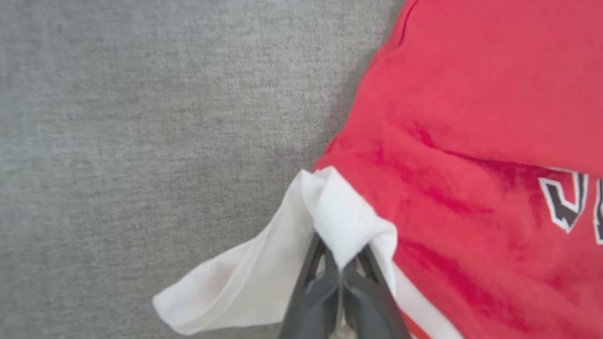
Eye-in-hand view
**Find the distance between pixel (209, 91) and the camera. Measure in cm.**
That's 11.0 cm.

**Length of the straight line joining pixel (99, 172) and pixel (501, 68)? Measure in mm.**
Looks like 146 mm.

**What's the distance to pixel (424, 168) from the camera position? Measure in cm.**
11.1 cm or so.

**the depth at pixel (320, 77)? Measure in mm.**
Looks like 113 mm.

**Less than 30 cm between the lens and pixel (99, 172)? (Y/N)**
Y

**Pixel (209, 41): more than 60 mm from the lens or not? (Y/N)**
Y

